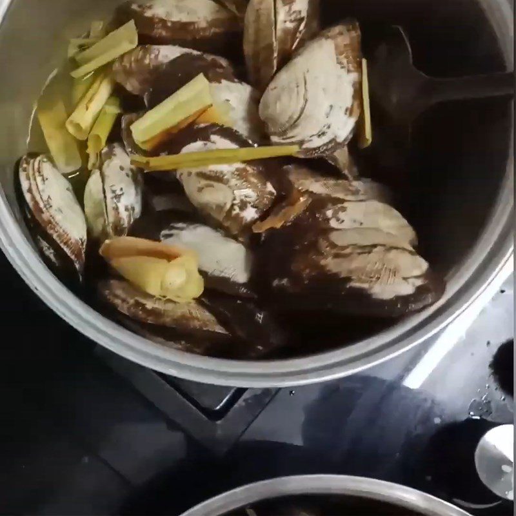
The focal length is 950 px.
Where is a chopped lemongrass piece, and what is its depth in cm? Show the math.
Location: (211, 157)
Opposite edges: (134, 164), (298, 149)
Size in pixels = √((298 − 134)² + (164 − 149)²) = 165 px
Actual size ≈ 7.1 cm
Depth = focal length × actual size ÷ size in pixels = 950 × 7.1 ÷ 165 = 40.9 cm
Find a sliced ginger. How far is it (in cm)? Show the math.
Location: (155, 267)
Opposite edges: (102, 246), (203, 287)
Size in pixels = √((203 − 102)² + (287 − 246)²) = 109 px
Actual size ≈ 4.6 cm
Depth = focal length × actual size ÷ size in pixels = 950 × 4.6 ÷ 109 = 40.1 cm
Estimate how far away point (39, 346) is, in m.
0.466
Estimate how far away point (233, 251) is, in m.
0.415
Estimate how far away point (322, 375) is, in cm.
40.6
